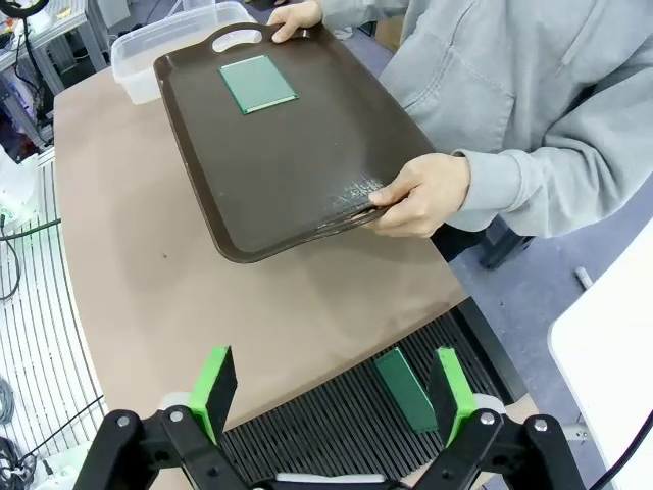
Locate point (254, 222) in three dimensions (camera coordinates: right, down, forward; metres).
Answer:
(-0.078, -0.035, 0.392)

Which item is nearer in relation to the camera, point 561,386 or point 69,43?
point 561,386

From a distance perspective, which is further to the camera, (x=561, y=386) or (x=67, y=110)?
(x=561, y=386)

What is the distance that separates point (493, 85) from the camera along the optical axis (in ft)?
1.373

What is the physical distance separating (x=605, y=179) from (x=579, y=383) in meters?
0.372

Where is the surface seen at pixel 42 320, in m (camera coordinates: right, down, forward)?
(-0.631, 0.146, 0.627)

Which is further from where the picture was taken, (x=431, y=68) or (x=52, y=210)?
(x=52, y=210)

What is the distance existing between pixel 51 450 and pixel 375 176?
0.807 metres

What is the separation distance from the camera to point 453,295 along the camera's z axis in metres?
0.574

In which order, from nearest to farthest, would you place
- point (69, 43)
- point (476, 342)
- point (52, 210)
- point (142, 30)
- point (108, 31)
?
point (476, 342) < point (142, 30) < point (52, 210) < point (69, 43) < point (108, 31)

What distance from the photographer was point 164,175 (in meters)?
0.630

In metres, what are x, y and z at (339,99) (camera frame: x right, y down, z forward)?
(0.018, -0.220, 0.489)

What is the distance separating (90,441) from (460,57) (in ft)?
2.969

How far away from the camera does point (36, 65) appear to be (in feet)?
4.202

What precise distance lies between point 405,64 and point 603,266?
1.787 metres

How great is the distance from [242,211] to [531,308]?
1.520 metres

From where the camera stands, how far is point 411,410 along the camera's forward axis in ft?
1.493

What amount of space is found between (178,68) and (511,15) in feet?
1.582

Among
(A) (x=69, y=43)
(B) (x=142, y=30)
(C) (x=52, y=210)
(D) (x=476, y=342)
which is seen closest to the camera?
(D) (x=476, y=342)

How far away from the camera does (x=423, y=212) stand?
36.4 centimetres

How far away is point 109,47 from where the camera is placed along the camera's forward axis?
5.943 ft

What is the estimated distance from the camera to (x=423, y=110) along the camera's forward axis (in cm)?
51.4

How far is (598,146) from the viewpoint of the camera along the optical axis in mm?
355
